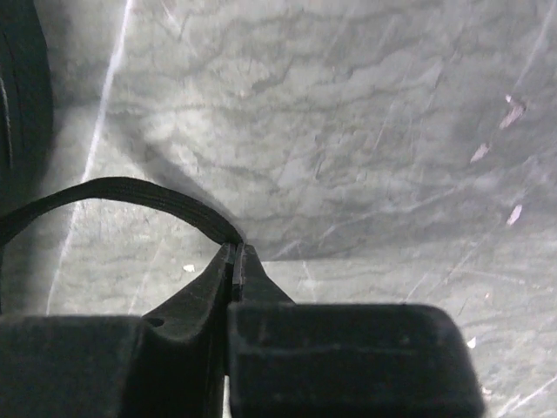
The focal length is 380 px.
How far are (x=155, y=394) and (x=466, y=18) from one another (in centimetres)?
13.0

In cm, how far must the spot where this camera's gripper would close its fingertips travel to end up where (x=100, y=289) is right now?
6.3

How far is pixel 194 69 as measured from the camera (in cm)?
11.9

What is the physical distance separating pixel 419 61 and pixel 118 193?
0.371 ft

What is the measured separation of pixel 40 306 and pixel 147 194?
77mm

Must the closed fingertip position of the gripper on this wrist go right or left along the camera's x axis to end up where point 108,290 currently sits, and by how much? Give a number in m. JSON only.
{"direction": "left", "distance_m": 0.057}

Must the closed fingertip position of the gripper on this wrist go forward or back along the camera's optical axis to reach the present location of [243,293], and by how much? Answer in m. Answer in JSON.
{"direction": "back", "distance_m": 0.053}

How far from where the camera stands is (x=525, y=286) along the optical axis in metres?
0.166

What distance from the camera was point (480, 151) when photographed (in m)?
0.137

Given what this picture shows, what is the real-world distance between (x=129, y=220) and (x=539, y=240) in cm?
16.1

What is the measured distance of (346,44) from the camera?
0.118 metres

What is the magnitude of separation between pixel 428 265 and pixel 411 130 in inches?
2.30

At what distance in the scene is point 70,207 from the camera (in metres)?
0.139

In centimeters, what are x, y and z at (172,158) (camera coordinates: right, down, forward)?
(-3.8, -1.8, 13.2)

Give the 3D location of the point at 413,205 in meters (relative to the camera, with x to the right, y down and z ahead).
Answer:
(0.051, -0.001, 0.146)

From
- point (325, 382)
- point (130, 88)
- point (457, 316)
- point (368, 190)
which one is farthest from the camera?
point (457, 316)

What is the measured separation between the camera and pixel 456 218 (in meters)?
0.149

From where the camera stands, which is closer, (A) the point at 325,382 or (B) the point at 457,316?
(A) the point at 325,382

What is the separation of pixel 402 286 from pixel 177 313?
110mm

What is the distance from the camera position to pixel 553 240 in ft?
0.511

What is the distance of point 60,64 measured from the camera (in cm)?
11.6

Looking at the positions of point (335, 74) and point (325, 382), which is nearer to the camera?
point (325, 382)

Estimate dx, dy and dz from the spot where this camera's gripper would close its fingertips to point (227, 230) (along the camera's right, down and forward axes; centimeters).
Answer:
(-0.4, -1.0, -0.3)

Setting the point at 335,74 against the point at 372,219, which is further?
the point at 372,219

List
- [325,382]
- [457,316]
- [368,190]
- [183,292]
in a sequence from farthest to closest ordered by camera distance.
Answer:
[457,316], [368,190], [183,292], [325,382]

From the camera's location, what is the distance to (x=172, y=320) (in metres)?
0.077

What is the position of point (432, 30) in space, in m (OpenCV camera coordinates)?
(0.047, -0.055, 0.118)
